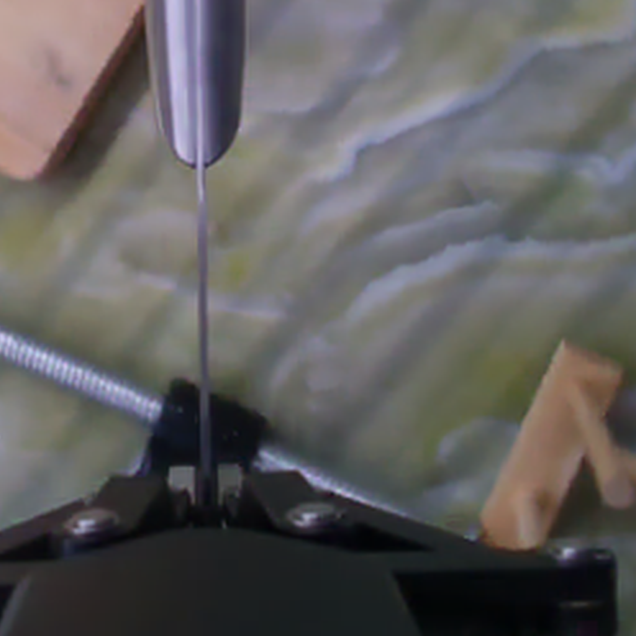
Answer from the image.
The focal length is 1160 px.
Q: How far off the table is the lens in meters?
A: About 0.43 m.
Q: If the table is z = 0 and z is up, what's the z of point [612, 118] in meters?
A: About 0.00 m.
